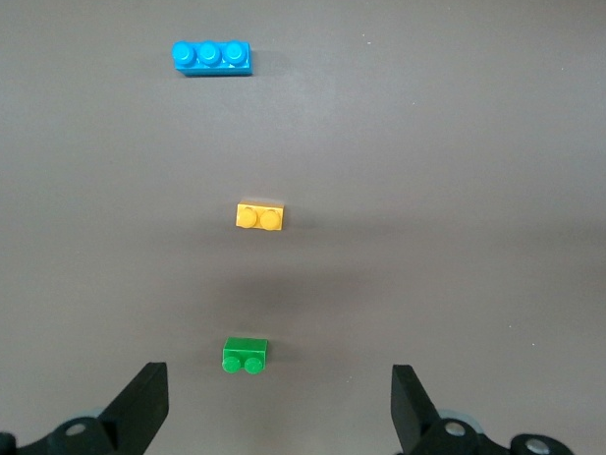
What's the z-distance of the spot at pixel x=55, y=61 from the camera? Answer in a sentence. In this image, the depth of the spot at pixel x=55, y=61 is roughly 510 mm.
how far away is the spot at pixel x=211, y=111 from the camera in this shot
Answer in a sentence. The spot at pixel x=211, y=111 lies at roughly 528 mm from the camera.
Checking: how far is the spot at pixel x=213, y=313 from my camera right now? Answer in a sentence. The range from the camera to the spot at pixel x=213, y=313 is 588 mm.
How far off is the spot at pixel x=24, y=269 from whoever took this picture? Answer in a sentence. The estimated depth of the spot at pixel x=24, y=269 from the camera is 567 mm.
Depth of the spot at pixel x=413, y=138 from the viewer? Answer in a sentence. Judging by eye, the spot at pixel x=413, y=138 is 541 mm from the camera.
